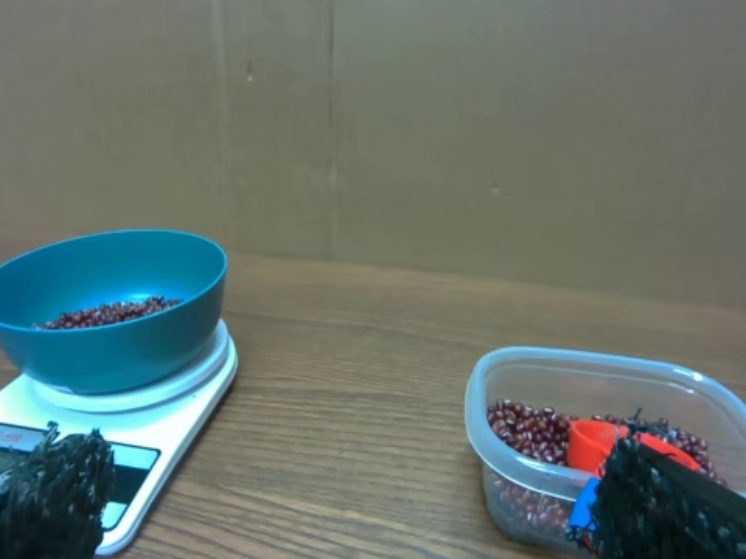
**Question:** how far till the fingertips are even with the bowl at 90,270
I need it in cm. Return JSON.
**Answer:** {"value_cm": 31.8}

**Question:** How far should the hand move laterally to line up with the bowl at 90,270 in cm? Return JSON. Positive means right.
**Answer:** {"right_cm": -23.2}

